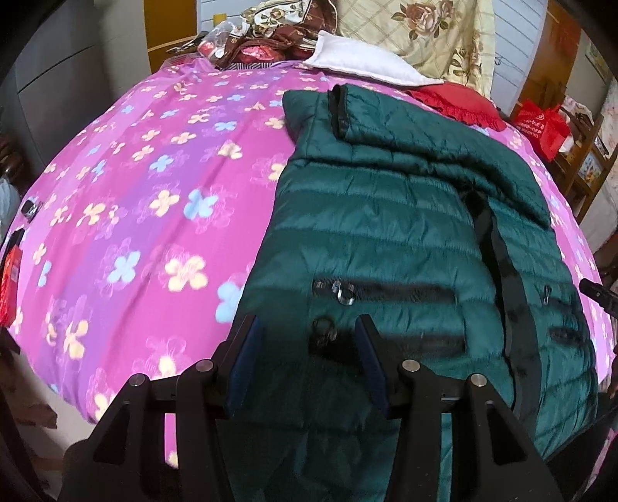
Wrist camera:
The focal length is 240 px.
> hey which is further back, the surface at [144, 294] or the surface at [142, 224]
surface at [142, 224]
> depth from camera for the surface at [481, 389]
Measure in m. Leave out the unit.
0.056
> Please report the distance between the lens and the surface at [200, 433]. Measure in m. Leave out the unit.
0.045
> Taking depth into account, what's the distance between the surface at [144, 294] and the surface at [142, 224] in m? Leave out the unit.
0.087
